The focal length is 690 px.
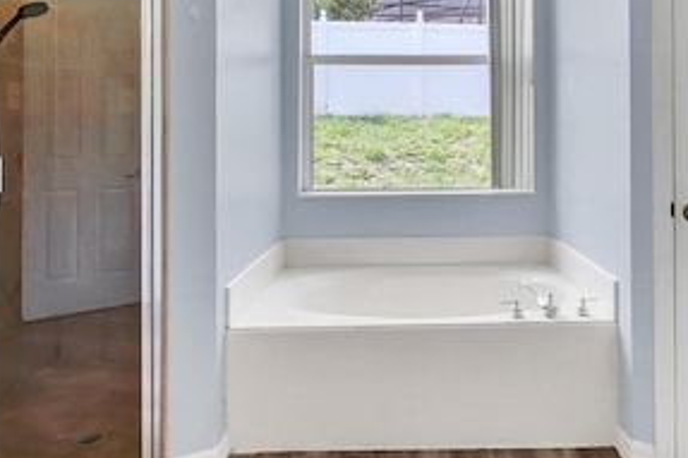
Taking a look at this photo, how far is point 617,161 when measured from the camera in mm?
2568

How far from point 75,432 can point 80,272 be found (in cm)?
55

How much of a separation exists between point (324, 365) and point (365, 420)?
0.26 metres

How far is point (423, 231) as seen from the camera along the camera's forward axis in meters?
3.82

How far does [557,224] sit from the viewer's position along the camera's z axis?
3.64m

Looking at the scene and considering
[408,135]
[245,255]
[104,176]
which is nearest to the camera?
[104,176]

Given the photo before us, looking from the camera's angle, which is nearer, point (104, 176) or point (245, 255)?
point (104, 176)

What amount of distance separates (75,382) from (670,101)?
2.25 meters

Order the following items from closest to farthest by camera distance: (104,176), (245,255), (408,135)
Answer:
1. (104,176)
2. (245,255)
3. (408,135)

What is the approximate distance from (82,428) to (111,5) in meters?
1.44

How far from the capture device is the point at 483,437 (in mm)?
2777

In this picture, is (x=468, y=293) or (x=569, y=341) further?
(x=468, y=293)

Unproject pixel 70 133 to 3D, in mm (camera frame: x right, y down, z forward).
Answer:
(-892, -332, 2394)

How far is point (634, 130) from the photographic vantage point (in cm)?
239

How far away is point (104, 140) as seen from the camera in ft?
8.03

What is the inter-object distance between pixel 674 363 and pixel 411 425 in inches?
39.7

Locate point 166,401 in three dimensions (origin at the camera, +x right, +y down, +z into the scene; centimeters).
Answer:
(-60, 58, 263)

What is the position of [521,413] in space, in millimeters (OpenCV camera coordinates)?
(700, 701, 2760)

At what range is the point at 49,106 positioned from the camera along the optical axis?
2349mm

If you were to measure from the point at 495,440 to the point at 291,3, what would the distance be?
2.40 meters

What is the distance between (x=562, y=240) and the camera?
3542mm

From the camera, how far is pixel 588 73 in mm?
2900

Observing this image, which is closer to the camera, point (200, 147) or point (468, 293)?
point (200, 147)
